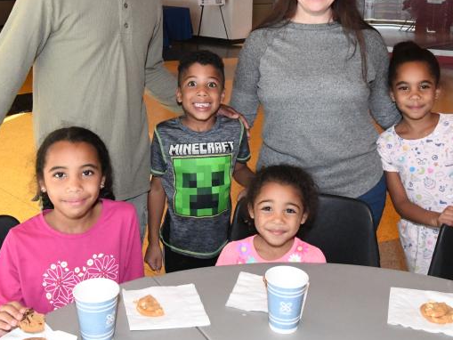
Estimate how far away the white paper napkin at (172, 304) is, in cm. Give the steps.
Edge pixels: (124, 310), (203, 304)
Actual size: about 17.7 cm
Size in pixels = sqrt((203 - 124)^2 + (310 - 304)^2) = 79 px
Focal length: about 600 px
Depth = focal length * actual size / size in pixels = 600 * 17.7 / 79 = 134.4 cm
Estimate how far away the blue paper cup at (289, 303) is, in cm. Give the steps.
Edge pixels: (286, 265), (286, 334)
Actual size: about 14.3 cm
Size in pixels = 334 - 265 = 69 px
Depth = focal length * actual size / size in pixels = 600 * 14.3 / 69 = 124.3 cm
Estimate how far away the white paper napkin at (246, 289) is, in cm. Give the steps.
Edge pixels: (225, 305), (267, 305)
Actual size: about 10.0 cm
Size in pixels = 267 - 225 = 42 px
Depth = focal length * actual size / size in pixels = 600 * 10.0 / 42 = 142.9 cm
